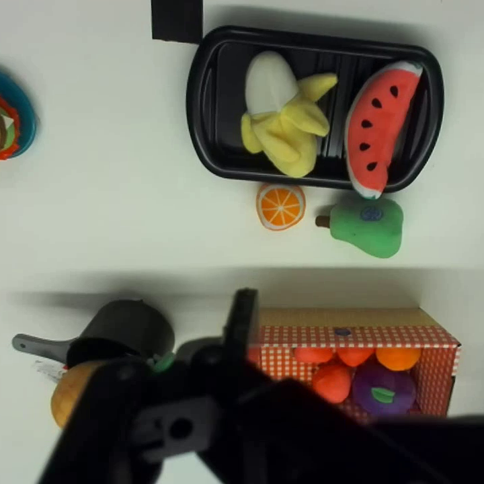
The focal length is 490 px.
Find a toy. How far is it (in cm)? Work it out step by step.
Location: (284, 122)
Edges: (245, 100), (327, 131)
Apparent span = sqrt((327 - 245)^2 + (131 - 100)^2) = 88 px
Real span ≈ 8.6 cm
Distance = focal length * real span / apparent span = 490 * 8.6 / 88 = 47.9 cm
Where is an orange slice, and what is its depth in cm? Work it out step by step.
Location: (281, 204)
Edges: (256, 207), (304, 207)
Apparent span = 304 - 256 = 48 px
Real span ≈ 5.3 cm
Distance = focal length * real span / apparent span = 490 * 5.3 / 48 = 54.1 cm
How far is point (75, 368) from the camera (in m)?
0.572
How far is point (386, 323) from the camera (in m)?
0.606
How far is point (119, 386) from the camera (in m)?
0.103
